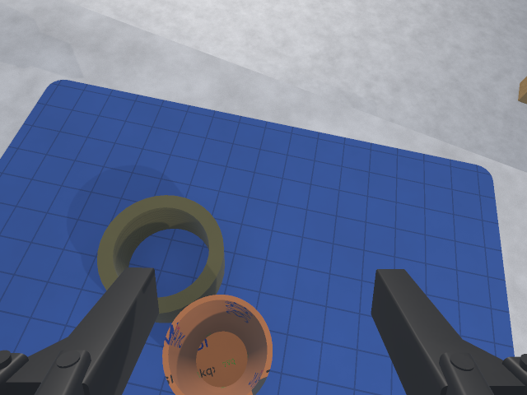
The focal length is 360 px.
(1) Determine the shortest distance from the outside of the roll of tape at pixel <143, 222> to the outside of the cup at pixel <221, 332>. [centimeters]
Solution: 1.4 cm
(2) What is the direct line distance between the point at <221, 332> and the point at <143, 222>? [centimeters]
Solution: 11.8 cm
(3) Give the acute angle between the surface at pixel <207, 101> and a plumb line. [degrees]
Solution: 90°
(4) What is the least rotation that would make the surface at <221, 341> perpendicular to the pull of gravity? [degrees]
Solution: 0°
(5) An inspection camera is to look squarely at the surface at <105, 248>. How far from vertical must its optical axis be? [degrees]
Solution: 0°
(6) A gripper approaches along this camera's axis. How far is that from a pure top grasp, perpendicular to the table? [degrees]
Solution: 28°
